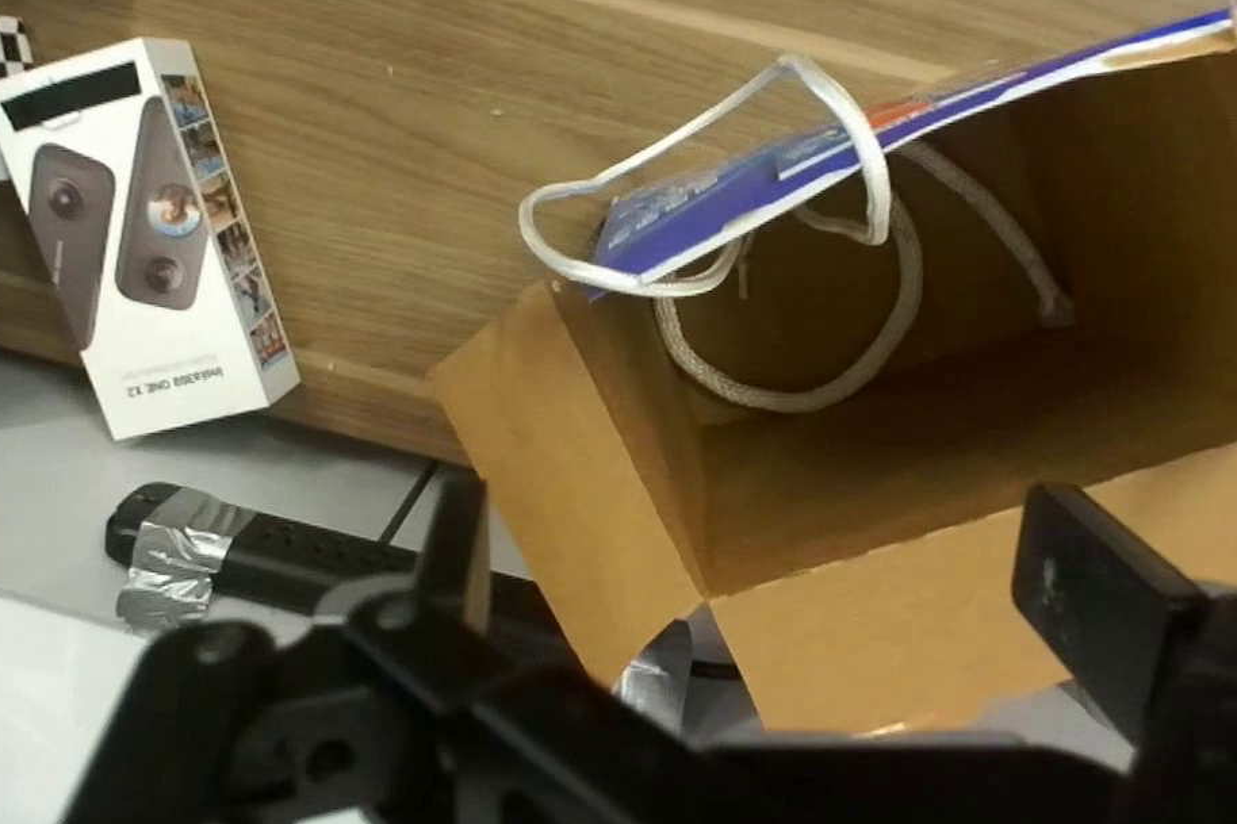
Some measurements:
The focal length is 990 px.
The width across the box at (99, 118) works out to 12.0 cm.
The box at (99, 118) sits 58.0 cm from the camera.
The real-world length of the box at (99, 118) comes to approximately 22.4 cm.
